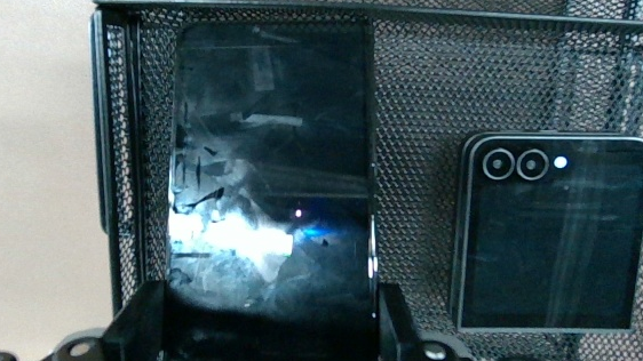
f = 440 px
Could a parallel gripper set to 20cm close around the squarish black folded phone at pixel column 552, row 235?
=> Yep
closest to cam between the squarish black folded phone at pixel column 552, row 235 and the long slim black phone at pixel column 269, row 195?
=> The long slim black phone
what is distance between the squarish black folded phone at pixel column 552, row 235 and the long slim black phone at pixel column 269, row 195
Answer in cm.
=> 11.4cm
